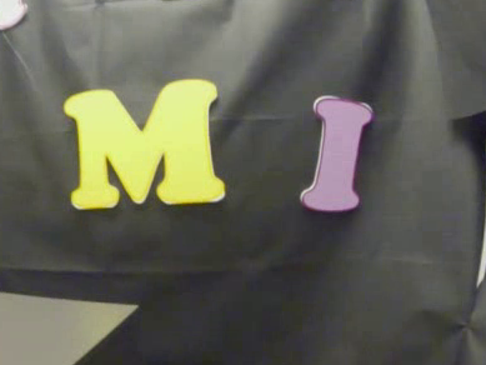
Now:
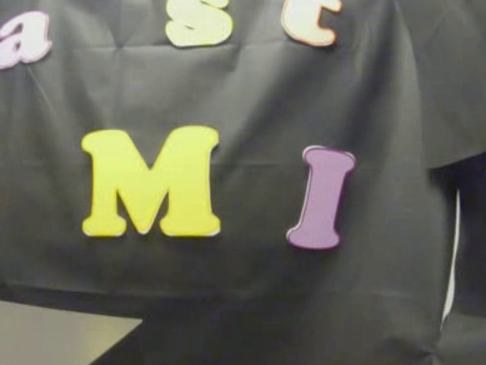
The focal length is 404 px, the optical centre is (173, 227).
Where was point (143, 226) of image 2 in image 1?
[138, 195]
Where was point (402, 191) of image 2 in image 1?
[426, 145]
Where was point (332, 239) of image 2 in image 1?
[351, 200]
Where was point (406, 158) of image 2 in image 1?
[427, 108]
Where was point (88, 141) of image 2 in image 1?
[71, 105]
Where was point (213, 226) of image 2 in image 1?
[216, 191]
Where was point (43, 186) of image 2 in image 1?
[27, 159]
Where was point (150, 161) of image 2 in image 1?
[141, 122]
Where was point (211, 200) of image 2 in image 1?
[213, 161]
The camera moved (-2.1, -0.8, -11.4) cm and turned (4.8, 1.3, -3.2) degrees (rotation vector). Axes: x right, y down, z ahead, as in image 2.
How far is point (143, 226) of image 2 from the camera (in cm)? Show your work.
Match in image 1: (138, 195)
Lens distortion: small
With the camera's turn undone = (138, 195) rotated by (-4.8, -1.3, 3.2) degrees = (130, 227)
Disparity in x = 130 − 143 = -13 px
Pixels from centre = 130 − 173 = -43 px
Depth = (focal length × move right − pixels from centre × move ahead) ÷ disparity = (404 × (-2.1) − (-43) × (-11.4)) ÷ (-13) = (-848.4 − 490.2) ÷ (-13) = -1338.6 ÷ (-13) = 103.0 cm
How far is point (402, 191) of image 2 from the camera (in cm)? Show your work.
Match in image 1: (426, 145)
Lens distortion: too large to triangulate
Depth ≈ 90.9 cm
